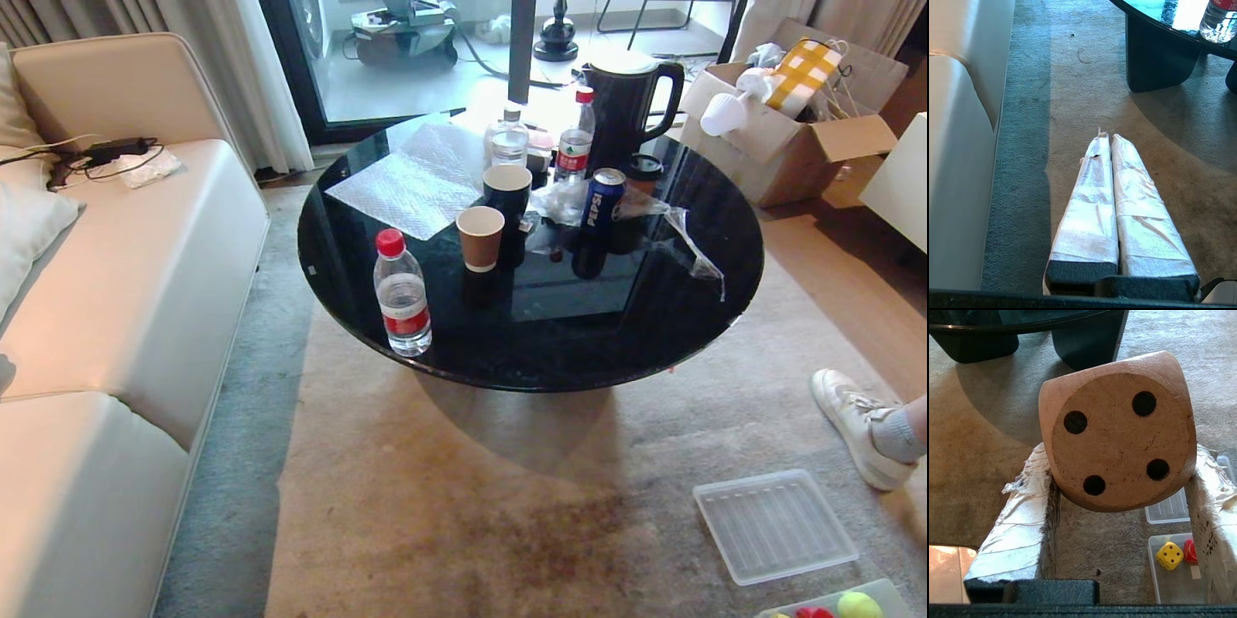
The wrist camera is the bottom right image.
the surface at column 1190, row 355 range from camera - 100.8 centimeters
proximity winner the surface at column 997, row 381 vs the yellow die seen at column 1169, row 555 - the yellow die seen at column 1169, row 555
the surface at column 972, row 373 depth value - 101.1 centimeters
